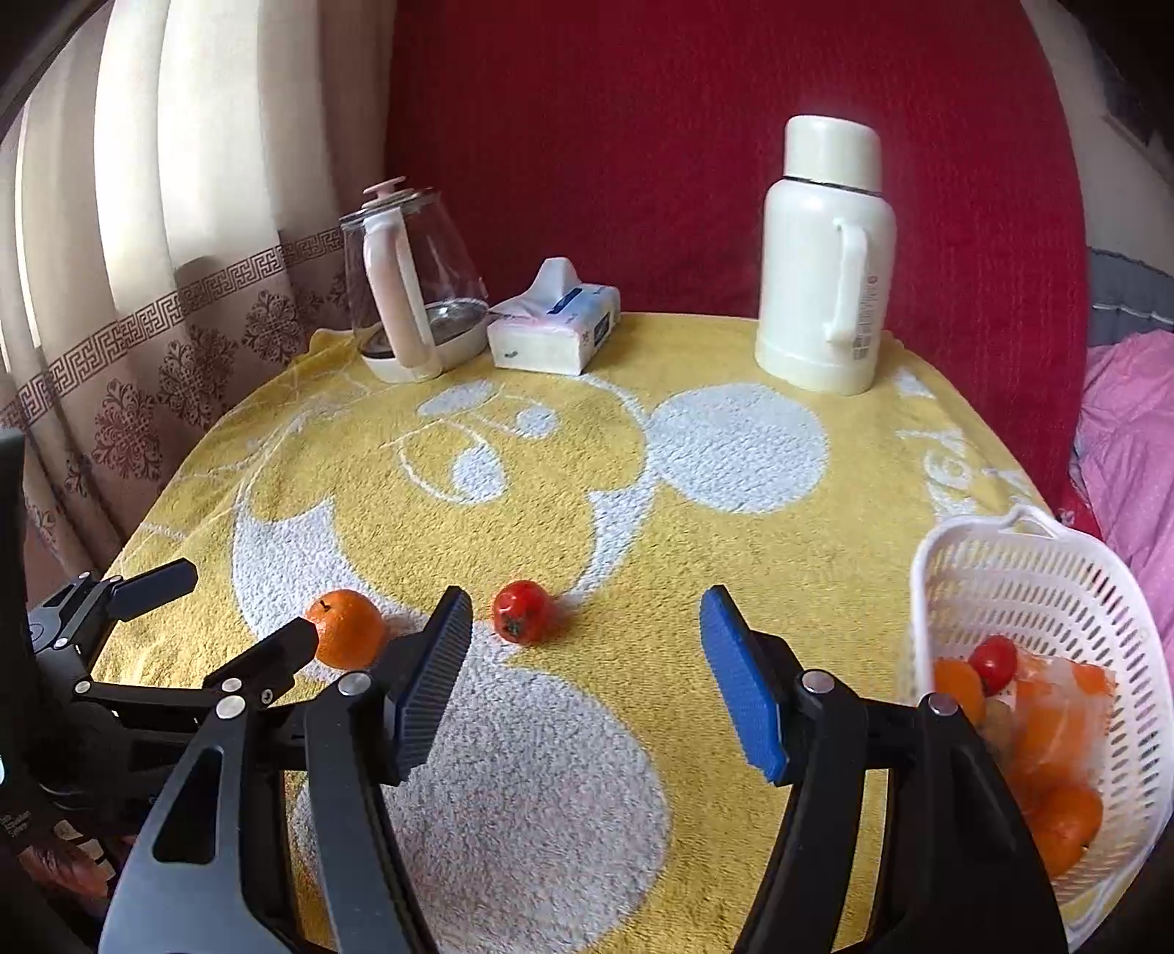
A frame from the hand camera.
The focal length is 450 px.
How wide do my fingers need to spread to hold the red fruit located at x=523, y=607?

0.027 meters wide.

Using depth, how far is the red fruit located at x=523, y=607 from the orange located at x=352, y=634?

Approximately 0.080 meters.

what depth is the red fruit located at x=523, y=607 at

Depth: 0.188 meters.

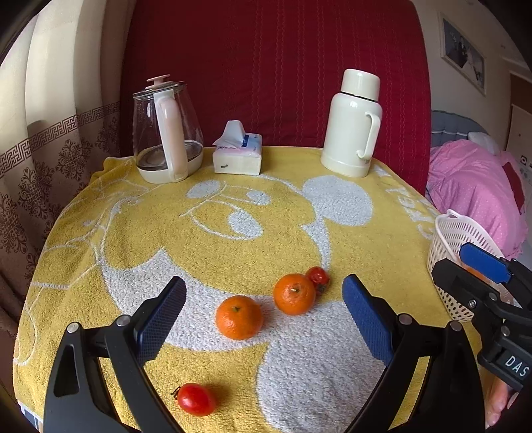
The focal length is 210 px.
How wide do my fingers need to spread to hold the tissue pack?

0.090 meters wide.

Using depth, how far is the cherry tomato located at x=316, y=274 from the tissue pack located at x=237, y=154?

Approximately 0.269 meters.

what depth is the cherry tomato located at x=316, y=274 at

Depth: 0.194 meters.

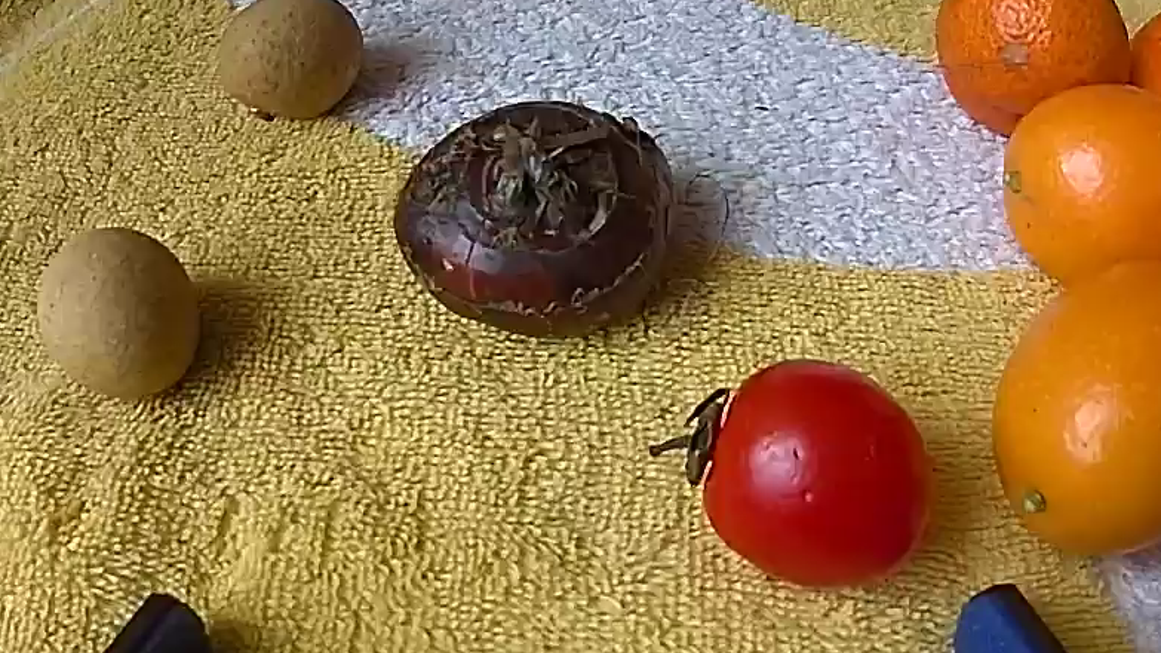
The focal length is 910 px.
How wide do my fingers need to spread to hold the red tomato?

0.027 meters wide.

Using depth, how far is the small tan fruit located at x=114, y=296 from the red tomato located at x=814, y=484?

Approximately 0.100 meters.

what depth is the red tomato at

Depth: 0.100 meters.

